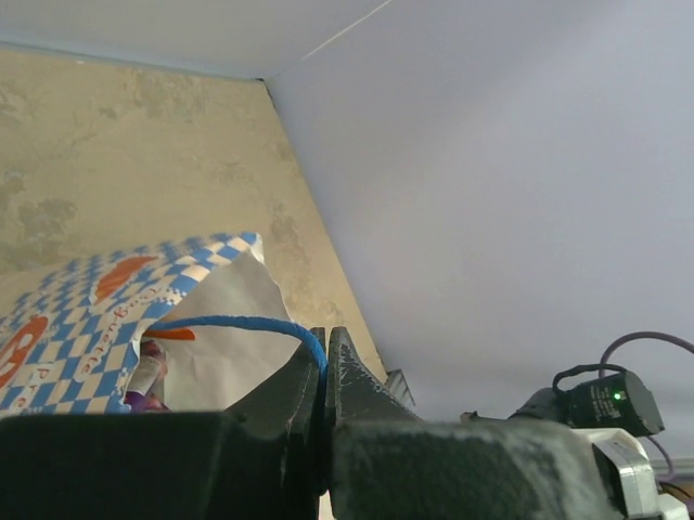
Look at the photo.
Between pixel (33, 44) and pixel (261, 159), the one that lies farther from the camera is pixel (261, 159).
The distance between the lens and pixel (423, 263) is 91.0cm.
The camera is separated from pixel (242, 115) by 79.3cm.
